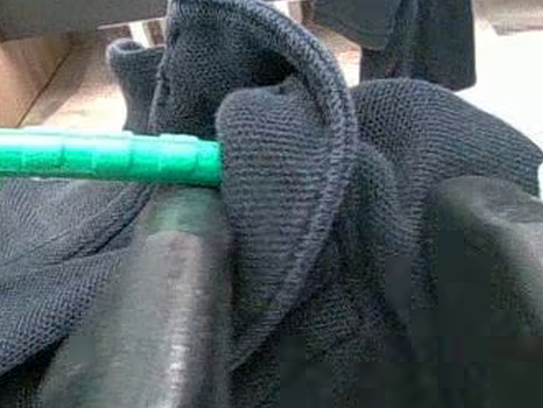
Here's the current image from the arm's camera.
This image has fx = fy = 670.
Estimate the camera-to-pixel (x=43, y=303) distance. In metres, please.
0.090 m

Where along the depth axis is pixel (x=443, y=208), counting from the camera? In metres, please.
0.091 m

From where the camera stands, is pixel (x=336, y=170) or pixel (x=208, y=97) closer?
Pixel (x=336, y=170)

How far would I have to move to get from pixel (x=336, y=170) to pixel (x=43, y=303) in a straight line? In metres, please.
0.044 m

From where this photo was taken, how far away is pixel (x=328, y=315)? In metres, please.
0.097 m

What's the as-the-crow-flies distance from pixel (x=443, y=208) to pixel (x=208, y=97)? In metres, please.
0.040 m

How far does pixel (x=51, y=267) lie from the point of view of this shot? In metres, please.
0.101 m

